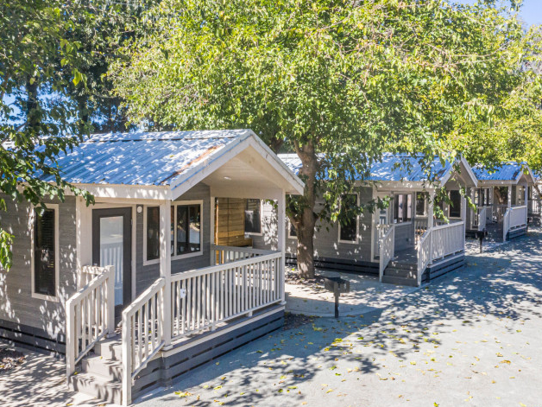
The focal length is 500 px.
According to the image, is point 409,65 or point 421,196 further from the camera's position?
point 421,196

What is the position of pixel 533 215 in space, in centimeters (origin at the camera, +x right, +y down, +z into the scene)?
(1779, 82, 3419)

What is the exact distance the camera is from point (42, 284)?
8.42 metres

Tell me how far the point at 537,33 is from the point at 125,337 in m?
21.1

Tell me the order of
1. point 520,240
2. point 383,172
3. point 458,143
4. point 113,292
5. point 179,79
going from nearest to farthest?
point 113,292
point 179,79
point 383,172
point 458,143
point 520,240

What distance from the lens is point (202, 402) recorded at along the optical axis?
6.64 meters

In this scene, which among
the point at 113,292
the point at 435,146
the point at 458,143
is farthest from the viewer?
the point at 458,143

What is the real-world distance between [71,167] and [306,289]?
24.4 feet

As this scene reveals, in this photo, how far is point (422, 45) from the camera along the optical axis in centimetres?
1182

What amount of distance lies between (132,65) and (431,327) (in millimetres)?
10748

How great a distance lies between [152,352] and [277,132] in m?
6.90

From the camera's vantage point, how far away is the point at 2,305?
29.3 feet

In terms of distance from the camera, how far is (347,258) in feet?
52.3

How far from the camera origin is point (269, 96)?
35.5ft

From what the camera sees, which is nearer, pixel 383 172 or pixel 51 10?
pixel 51 10

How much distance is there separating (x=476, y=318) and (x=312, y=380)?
17.2 ft

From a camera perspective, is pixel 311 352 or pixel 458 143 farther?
pixel 458 143

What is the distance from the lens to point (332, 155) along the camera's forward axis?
12299mm

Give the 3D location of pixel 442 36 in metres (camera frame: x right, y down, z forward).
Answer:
(4.15, -4.04, 12.20)

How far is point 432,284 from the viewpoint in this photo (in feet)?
47.5

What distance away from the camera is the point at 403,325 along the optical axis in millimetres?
10343

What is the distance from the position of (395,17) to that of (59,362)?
9672mm

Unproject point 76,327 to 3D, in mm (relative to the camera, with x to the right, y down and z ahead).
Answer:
(-2830, 1794, 7311)
